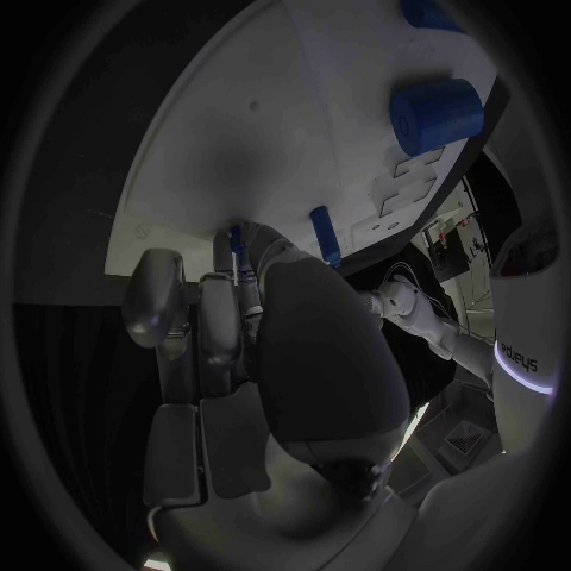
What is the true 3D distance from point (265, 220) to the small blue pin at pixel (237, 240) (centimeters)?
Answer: 2.6 centimeters.
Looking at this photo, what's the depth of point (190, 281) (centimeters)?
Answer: 21.2 centimeters.
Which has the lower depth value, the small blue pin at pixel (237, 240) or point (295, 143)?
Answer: Point (295, 143).
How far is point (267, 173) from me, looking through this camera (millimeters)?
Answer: 82 millimeters.
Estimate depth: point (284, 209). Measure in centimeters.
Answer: 11.9 centimeters.
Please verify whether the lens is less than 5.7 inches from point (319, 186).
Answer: Yes.
